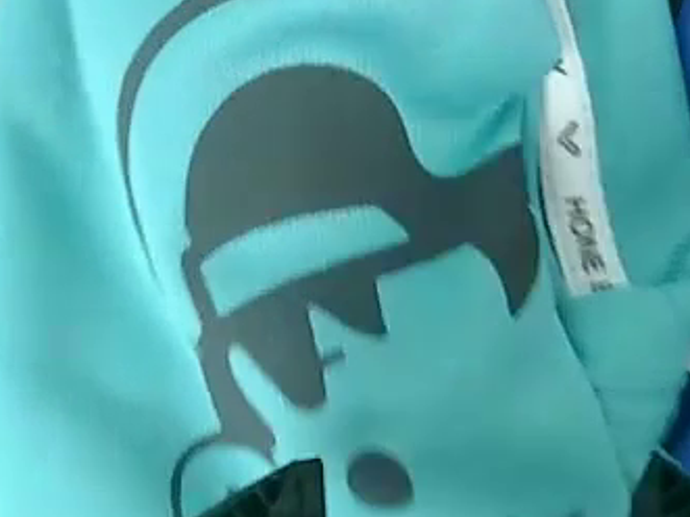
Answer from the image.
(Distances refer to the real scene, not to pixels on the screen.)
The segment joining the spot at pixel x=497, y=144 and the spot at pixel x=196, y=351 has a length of fifty-seven millimetres.
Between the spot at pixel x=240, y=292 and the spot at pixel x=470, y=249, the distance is thirty-six millimetres.
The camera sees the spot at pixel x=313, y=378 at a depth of one hundred forty-five millimetres.
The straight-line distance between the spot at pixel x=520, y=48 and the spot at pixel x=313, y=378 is sixty millimetres.
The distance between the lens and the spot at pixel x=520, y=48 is one hundred forty-eight millimetres.
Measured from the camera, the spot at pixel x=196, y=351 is one hundred fifty millimetres away.
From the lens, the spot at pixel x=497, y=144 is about one hundred forty-eight millimetres away.
